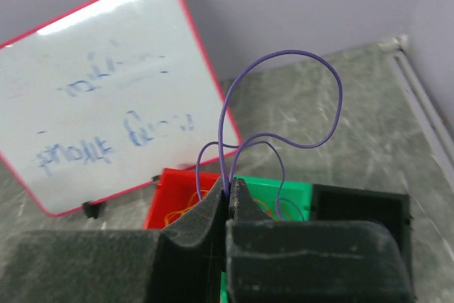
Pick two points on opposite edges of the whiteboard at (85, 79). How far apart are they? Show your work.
True span ≈ 29.5 cm
Edge pixels: (60, 18), (131, 189)
Span in pixels = √((131 − 60)² + (189 − 18)²) = 185 px
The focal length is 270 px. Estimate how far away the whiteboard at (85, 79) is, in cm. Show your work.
Distance from the camera = focal length × true span ÷ span in pixels = 270 × 29.5 ÷ 185 = 43.1 cm
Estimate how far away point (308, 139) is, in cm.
50.0
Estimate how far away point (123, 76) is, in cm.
43.2
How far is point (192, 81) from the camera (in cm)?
43.4
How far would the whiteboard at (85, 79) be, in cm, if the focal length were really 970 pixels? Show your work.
Distance from the camera = focal length × true span ÷ span in pixels = 970 × 29.5 ÷ 185 = 154.7 cm
